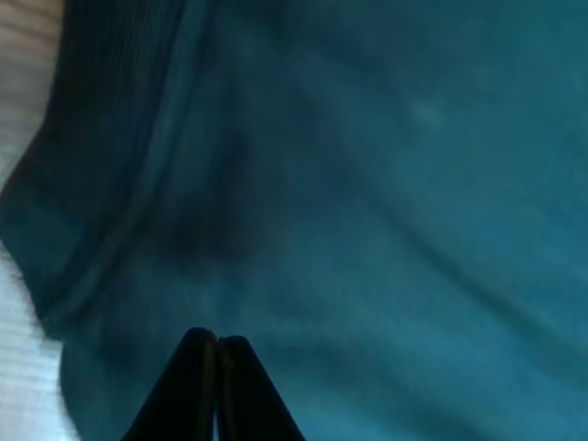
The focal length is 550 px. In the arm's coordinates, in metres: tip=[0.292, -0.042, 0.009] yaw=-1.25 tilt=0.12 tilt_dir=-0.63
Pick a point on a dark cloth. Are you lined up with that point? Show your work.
Dark cloth: pixel (393, 158)
Going straight down, the gripper lands at: (204, 271)
Offset right in the picture ≈ 0.038 m
Offset up in the picture ≈ 0.026 m
Picture right, in the arm's axes = (cos(yaw), sin(yaw)) = (cos(-1.25), sin(-1.25)) = (0.315, -0.949)
Picture up, in the arm's axes = (-sin(yaw), cos(yaw)) = (0.949, 0.315)
Move = offset right × picture right + offset up × picture up = 0.038 × (0.315, -0.949) + 0.026 × (0.949, 0.315) = (0.037, -0.028) m
Target = tip + move = (0.292, -0.042) + (0.037, -0.028) = (0.329, -0.070) m
Distance to move = √(0.037² + (-0.028)²) = 0.046 m
Lined up (within 0.02 m)? 0.046 ≥ 0.02, so no
